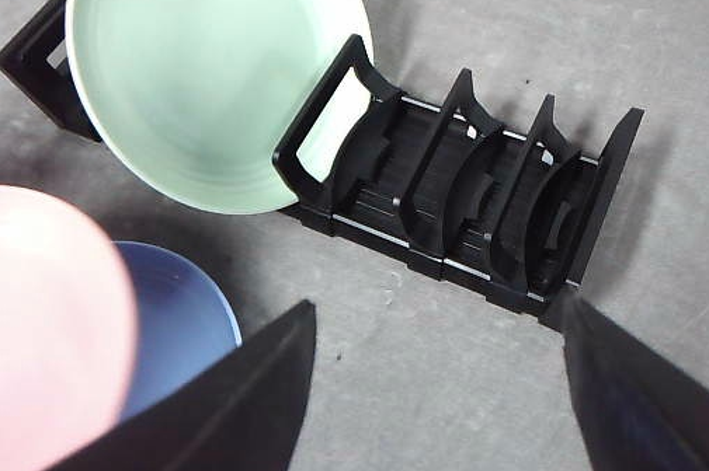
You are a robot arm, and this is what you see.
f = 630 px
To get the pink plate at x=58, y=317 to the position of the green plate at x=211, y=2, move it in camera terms 5 cm to the right, 18 cm up and 7 cm forward.
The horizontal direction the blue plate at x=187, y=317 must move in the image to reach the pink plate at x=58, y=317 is left.
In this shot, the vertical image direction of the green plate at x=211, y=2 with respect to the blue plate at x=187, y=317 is up.
